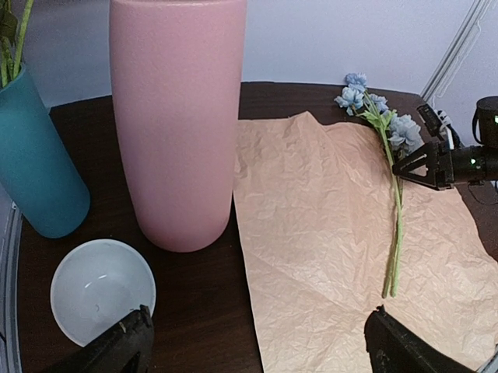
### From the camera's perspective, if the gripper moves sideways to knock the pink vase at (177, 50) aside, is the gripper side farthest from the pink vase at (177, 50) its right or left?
right

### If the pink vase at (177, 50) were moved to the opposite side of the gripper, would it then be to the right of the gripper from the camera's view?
yes

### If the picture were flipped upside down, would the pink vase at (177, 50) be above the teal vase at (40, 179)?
no

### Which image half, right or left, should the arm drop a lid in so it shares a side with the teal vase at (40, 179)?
left

